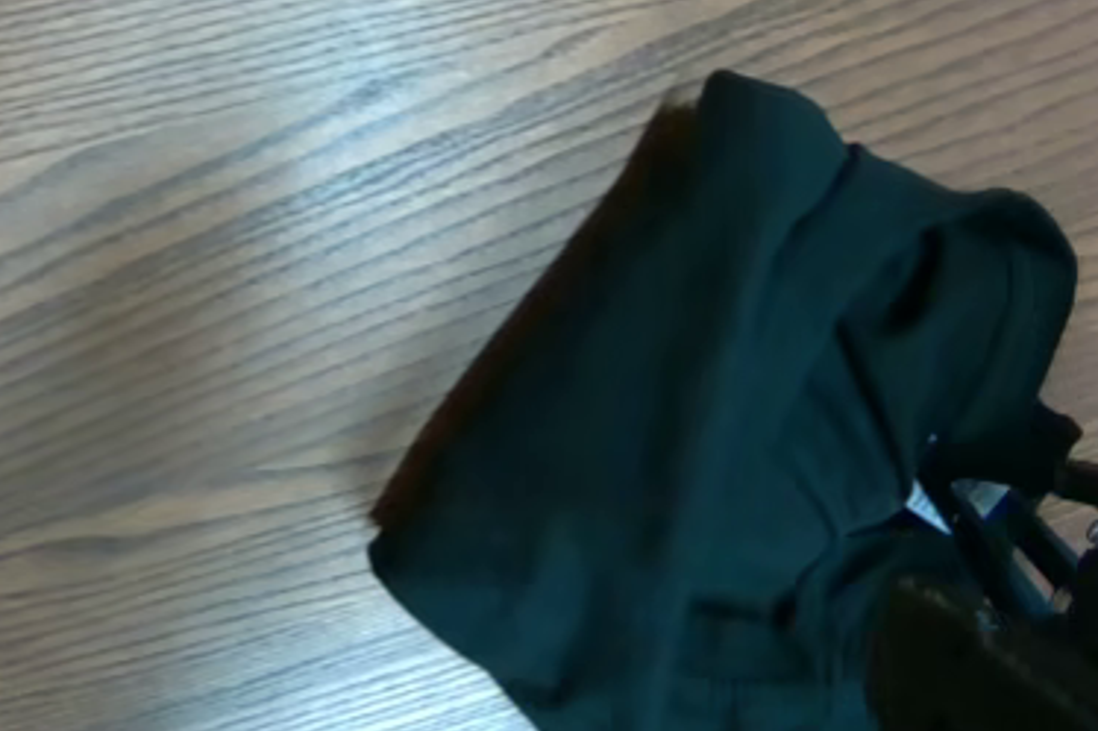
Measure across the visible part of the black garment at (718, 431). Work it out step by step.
Real size ≈ 16.7 cm
Edge pixels: (523, 303), (935, 575)
Size in the image = √((935 − 523)² + (575 − 303)²) = 494 px
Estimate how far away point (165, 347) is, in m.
0.322
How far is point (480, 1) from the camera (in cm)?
33.3
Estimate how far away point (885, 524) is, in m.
0.319
